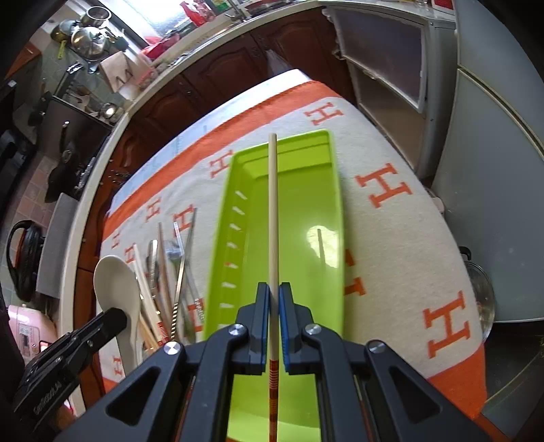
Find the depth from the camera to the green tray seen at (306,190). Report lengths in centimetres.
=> ~22.3 centimetres
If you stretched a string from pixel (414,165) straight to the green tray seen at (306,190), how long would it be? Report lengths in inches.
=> ~28.4 inches
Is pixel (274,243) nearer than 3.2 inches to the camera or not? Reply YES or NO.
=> NO
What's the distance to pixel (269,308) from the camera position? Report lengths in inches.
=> ~4.4 inches
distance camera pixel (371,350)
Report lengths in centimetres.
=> ~6.4 centimetres
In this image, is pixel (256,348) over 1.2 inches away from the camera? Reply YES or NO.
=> YES
